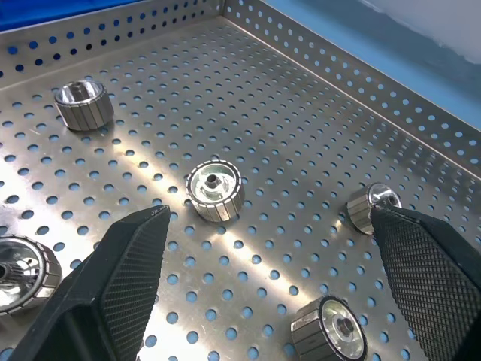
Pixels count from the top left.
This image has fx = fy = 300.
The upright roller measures 3.6 centimeters across.
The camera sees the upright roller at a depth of 20.0 centimeters.
